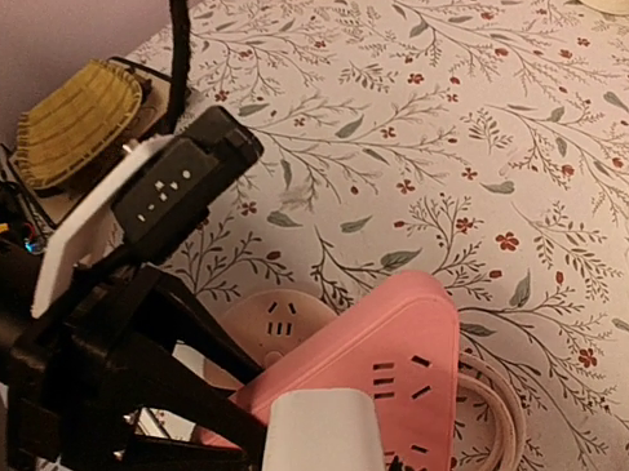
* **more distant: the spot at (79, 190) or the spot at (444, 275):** The spot at (79, 190)
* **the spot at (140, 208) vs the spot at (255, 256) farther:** The spot at (255, 256)
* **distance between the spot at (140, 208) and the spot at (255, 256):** 21.9 cm
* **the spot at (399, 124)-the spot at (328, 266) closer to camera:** The spot at (328, 266)
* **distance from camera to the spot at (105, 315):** 14.2 cm
